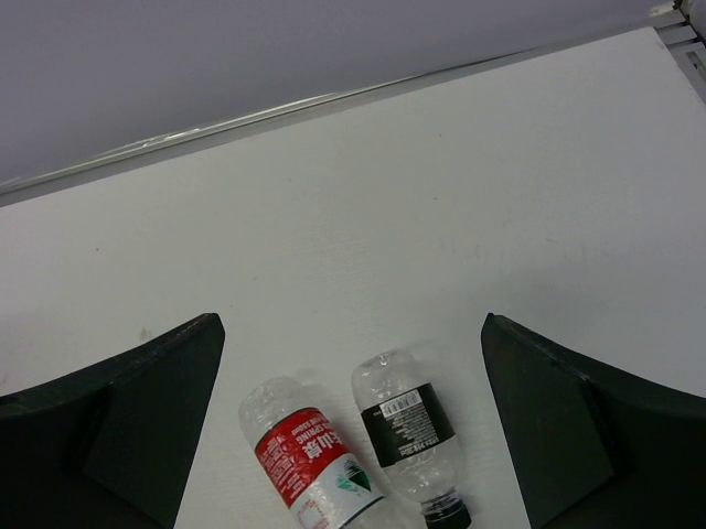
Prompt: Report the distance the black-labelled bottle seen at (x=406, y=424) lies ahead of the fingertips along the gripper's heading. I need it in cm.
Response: 3.5

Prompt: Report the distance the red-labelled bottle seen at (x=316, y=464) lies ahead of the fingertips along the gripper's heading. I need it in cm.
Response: 1.3

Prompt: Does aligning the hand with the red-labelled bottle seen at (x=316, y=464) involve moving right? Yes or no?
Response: No.

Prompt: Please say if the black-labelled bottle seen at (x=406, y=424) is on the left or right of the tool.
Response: right

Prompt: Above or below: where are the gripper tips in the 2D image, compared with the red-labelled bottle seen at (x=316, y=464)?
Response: Above.

